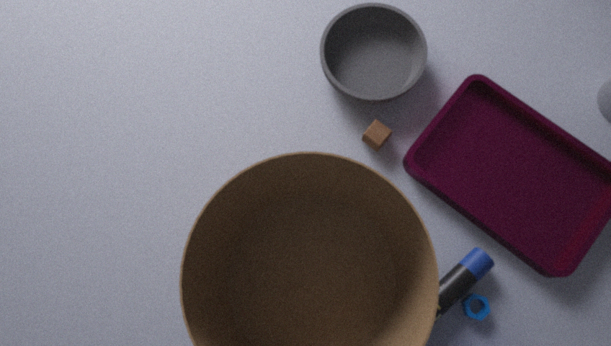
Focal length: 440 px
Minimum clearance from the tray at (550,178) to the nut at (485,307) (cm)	4.7cm
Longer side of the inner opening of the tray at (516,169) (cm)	15.5cm
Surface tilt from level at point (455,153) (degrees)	0 degrees
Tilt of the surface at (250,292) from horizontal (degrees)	0 degrees
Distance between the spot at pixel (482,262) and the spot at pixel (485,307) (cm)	3.7cm
